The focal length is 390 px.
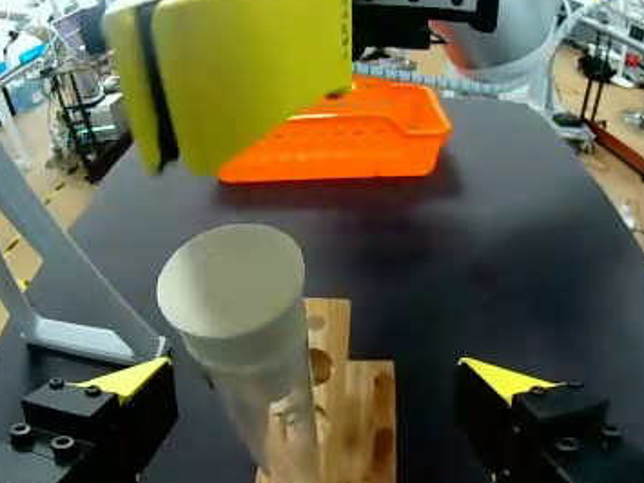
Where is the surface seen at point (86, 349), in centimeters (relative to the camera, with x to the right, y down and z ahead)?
(-20.0, 9.5, 27.6)

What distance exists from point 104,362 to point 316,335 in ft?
0.68

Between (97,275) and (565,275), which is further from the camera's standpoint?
(565,275)

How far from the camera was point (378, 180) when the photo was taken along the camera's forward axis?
0.44 m

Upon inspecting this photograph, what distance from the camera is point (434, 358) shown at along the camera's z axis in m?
0.27

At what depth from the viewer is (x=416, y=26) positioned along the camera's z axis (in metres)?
0.12

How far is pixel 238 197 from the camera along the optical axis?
17.16 inches

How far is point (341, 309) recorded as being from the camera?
20.9cm

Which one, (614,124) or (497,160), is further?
(614,124)

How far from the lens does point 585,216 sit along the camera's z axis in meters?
0.37

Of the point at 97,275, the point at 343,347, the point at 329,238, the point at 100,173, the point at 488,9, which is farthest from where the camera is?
the point at 100,173

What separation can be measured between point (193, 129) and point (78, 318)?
13.43 inches

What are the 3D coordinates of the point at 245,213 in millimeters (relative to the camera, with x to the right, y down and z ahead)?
(-83, -30, 414)

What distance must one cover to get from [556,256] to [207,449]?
352mm

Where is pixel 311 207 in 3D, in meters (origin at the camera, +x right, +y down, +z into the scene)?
(-0.012, -0.036, 0.413)

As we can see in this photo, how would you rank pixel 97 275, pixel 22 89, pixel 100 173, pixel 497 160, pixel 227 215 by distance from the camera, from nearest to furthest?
pixel 97 275 < pixel 227 215 < pixel 497 160 < pixel 100 173 < pixel 22 89

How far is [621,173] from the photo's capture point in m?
1.72

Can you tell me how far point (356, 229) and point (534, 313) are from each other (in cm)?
18.9

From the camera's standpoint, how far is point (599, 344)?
0.844 ft

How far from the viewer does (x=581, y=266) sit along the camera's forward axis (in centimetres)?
32.2

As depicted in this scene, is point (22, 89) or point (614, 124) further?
point (22, 89)

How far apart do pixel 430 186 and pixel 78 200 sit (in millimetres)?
2074

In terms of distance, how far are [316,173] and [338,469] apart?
0.34m
